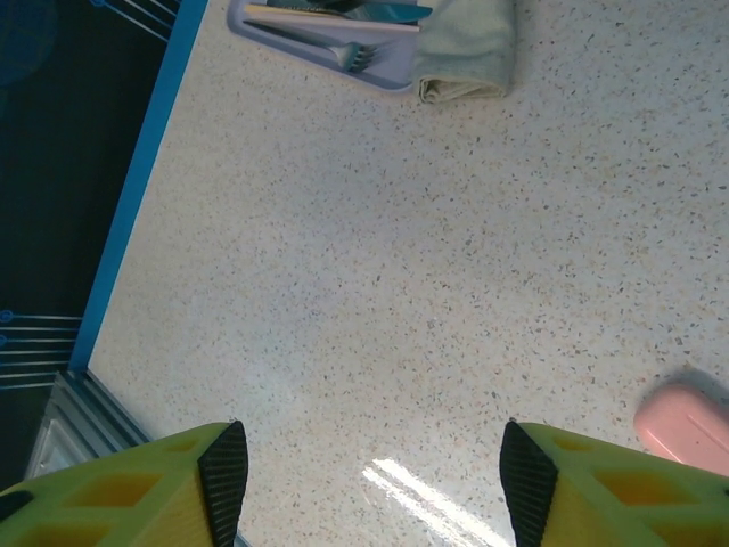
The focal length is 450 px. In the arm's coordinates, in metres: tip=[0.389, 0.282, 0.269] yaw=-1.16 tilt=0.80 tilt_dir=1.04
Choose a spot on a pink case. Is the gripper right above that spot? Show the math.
Pink case: at (681, 426)
Where the gripper would land: (562, 377)
Gap right in the image: about 0.065 m
Gap up in the image: about -0.025 m
Image right, in the arm's axes = (cos(yaw), sin(yaw)) = (cos(-1.16), sin(-1.16)) = (0.399, -0.917)
Image up, in the arm's axes = (-sin(yaw), cos(yaw)) = (0.917, 0.399)
Move = gap right * image right + gap up * image up = 0.065 * (0.399, -0.917) + (-0.025) * (0.917, 0.399) = (0.003, -0.070) m
Target = tip + move = (0.389, 0.282) + (0.003, -0.070) = (0.392, 0.212) m
Length of the move = sqrt(0.003^2 + (-0.070)^2) = 0.070 m
Lined up (within 0.02 m)? 0.070 >= 0.02, so no
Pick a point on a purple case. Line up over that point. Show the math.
Purple case: at (391, 74)
Where the gripper would land: (562, 377)
Gap right in the image: about -0.122 m
Gap up in the image: about 0.266 m
Image right, in the arm's axes = (cos(yaw), sin(yaw)) = (cos(-1.16), sin(-1.16)) = (0.399, -0.917)
Image up, in the arm's axes = (-sin(yaw), cos(yaw)) = (0.917, 0.399)
Move = gap right * image right + gap up * image up = -0.122 * (0.399, -0.917) + 0.266 * (0.917, 0.399) = (0.195, 0.218) m
Target = tip + move = (0.389, 0.282) + (0.195, 0.218) = (0.584, 0.500) m
Length of the move = sqrt(0.195^2 + 0.218^2) = 0.292 m
Lined up already (within 0.02 m)? 0.292 >= 0.02, so no
